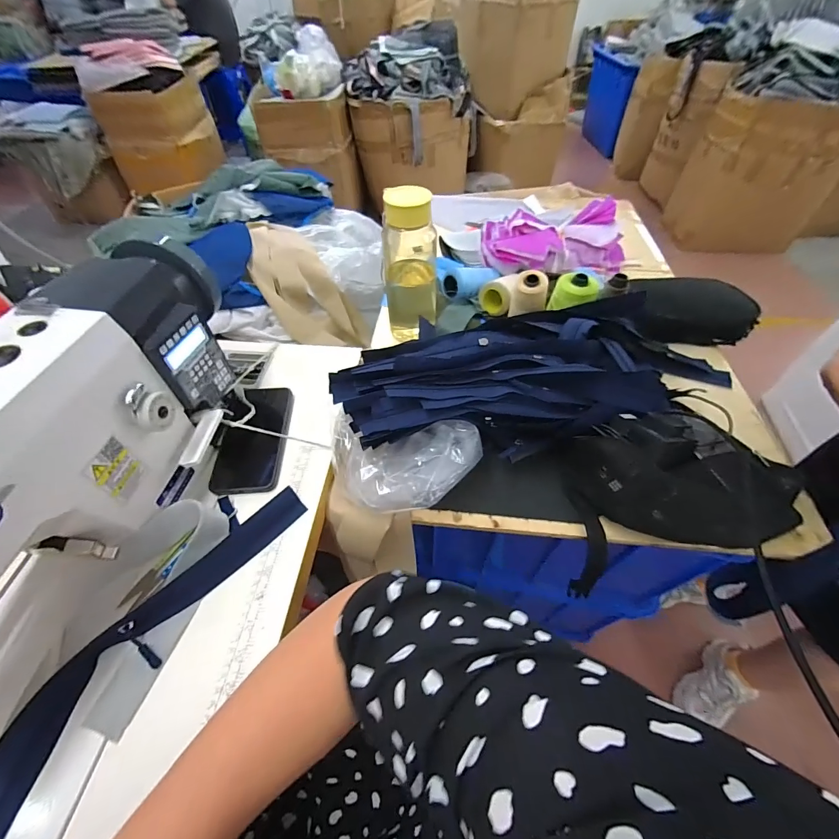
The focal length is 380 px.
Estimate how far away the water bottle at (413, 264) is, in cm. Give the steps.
Edges: (410, 185), (410, 340)
True size: about 24.9 cm
Apparent size = 340 - 185 = 155 px
Depth = focal length * true size / apparent size = 380 * 24.9 / 155 = 61.0 cm
